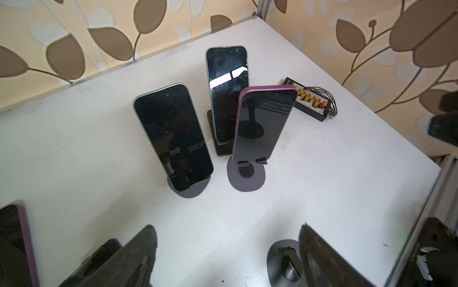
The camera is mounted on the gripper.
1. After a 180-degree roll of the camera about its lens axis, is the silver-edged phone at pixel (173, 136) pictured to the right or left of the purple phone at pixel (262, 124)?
Right.
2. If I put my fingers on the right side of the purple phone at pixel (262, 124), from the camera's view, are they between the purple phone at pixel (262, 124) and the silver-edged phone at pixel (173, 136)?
No.
